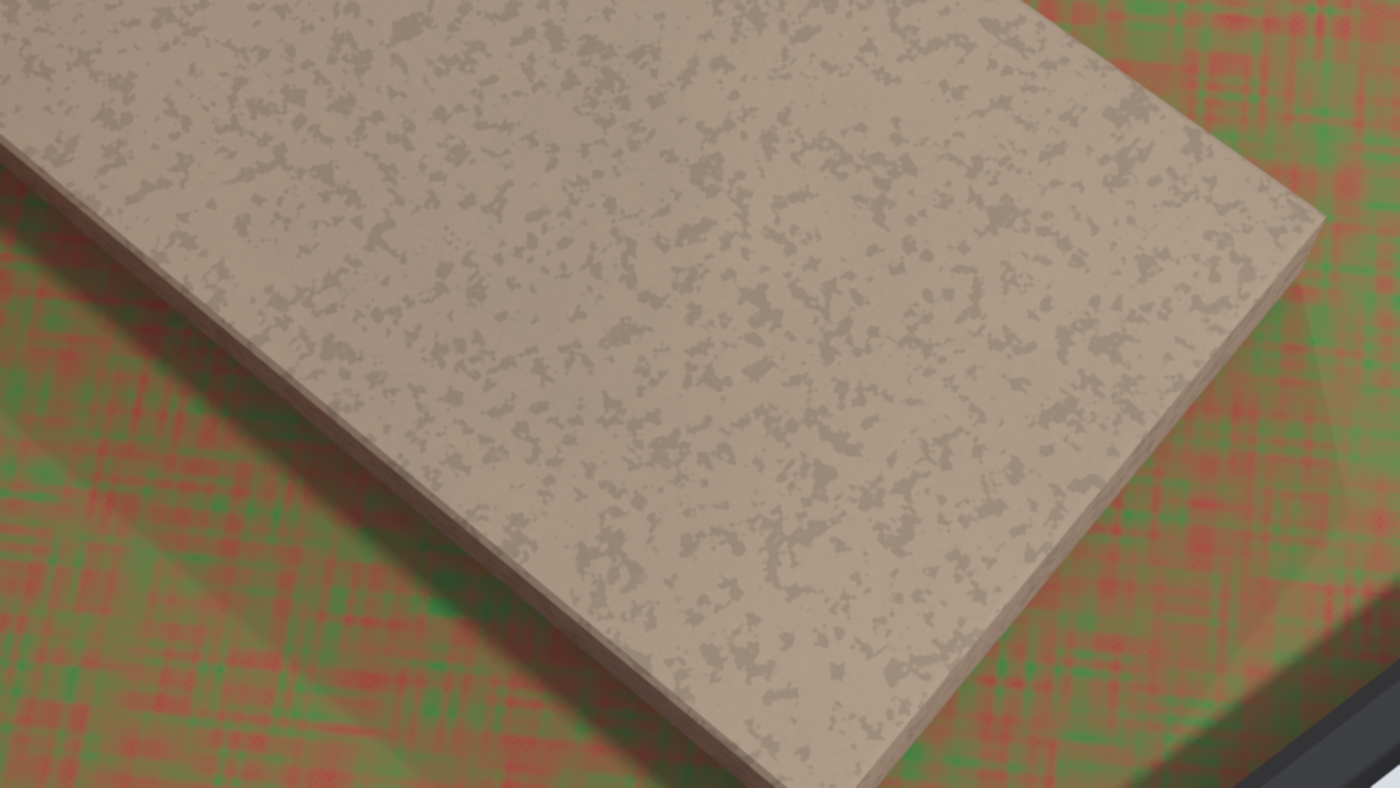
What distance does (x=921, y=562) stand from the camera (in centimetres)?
28.7

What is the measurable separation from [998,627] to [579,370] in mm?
59

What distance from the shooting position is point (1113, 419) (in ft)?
0.957

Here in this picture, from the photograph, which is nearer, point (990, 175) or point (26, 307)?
point (990, 175)

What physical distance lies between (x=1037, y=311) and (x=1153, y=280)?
0.048ft

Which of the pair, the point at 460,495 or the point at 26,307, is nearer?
the point at 460,495

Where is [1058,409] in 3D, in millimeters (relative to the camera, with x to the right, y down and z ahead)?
(42, 2, 292)

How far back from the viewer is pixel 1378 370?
31.3cm

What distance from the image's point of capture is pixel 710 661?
28.5 centimetres

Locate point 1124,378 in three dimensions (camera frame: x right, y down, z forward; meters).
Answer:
(0.050, -0.002, 0.293)

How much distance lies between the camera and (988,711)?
0.990 ft

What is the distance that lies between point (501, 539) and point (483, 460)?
1.0cm

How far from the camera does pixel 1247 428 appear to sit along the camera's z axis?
1.022 feet

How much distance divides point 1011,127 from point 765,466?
5.3 centimetres

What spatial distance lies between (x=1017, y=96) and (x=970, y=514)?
5.4cm

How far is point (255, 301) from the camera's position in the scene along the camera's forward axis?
303mm

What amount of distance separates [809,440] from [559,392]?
3.1 cm

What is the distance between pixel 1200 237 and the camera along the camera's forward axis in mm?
298

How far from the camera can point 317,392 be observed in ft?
0.978

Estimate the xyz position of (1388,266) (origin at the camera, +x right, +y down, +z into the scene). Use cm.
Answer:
(8.9, -1.6, 31.7)
